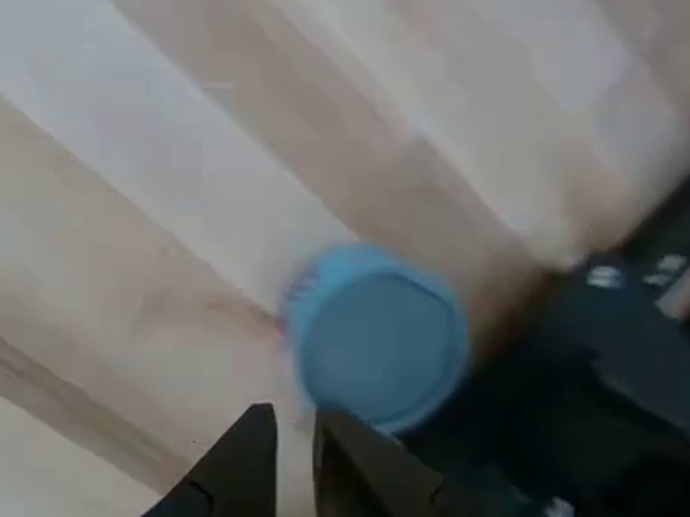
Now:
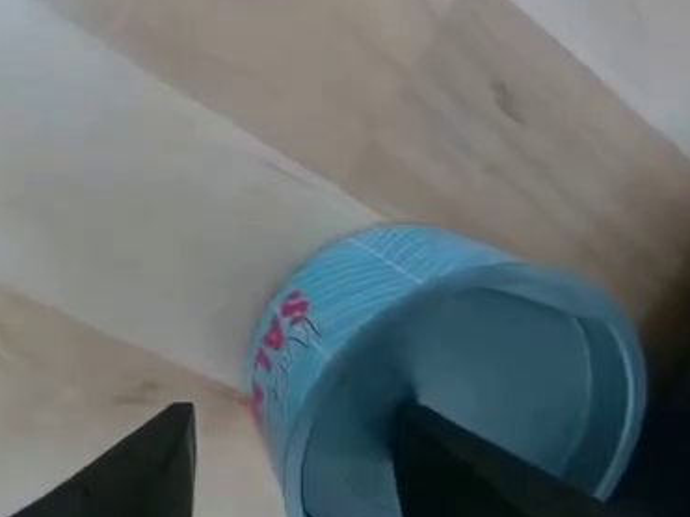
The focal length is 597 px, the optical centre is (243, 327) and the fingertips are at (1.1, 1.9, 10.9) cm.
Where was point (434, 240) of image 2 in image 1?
[381, 252]
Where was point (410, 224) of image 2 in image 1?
[371, 244]
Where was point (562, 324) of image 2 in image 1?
[436, 301]
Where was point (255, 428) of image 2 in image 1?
[281, 338]
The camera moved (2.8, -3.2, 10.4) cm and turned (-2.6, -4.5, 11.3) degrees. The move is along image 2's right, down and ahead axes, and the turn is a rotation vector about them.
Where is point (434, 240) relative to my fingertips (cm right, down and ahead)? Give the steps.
Same point in image 1: (381, 252)
Lens distortion: small
Without the rotation = (381, 252) rotated by (2.6, 4.5, -11.3) degrees = (412, 192)
Shift in y = 192 - 240 = -48 px
Pixels from centre = 192 - 327 = -135 px
Depth = (focal length · move down - pixels from centre · move ahead) / shift = (597 · (-3.2) - (-135) · 10.4) / (-48) = (-1910.4 - (-1404)) / (-48) = -506.4 / (-48) = 10.5 cm
Right of the camera = (x - centre x) · depth / focal length = (434 - 243) · 10.5 / 597 = 3.4 cm
Down from the camera = (y - centre y) · depth / focal length = (240 - 327) · 10.5 / 597 = -1.5 cm
Offset = (right, down, depth) - fingertips = (3.4, -1.5, 10.5) - (1.1, 1.9, 10.9) = (2.3, -3.4, -0.4) cm
Between the fingers? no
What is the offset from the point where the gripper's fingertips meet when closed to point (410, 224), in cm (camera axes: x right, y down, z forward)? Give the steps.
Same point in image 1: (371, 244)
Lens distortion: small
Without the rotation = (371, 244) rotated by (2.6, 4.5, -11.3) degrees = (400, 186)
Shift in y = 186 - 224 = -38 px
Pixels from centre = 186 - 327 = -141 px
Depth = (focal length · move down - pixels from centre · move ahead) / shift = (597 · (-3.2) - (-141) · 10.4) / (-38) = (-1910.4 - (-1466.4)) / (-38) = -444 / (-38) = 11.7 cm
Right of the camera = (x - centre x) · depth / focal length = (410 - 243) · 11.7 / 597 = 3.3 cm
Down from the camera = (y - centre y) · depth / focal length = (224 - 327) · 11.7 / 597 = -2.0 cm
Offset = (right, down, depth) - fingertips = (3.3, -2.0, 11.7) - (1.1, 1.9, 10.9) = (2.2, -3.9, 0.8) cm
Between the fingers? no
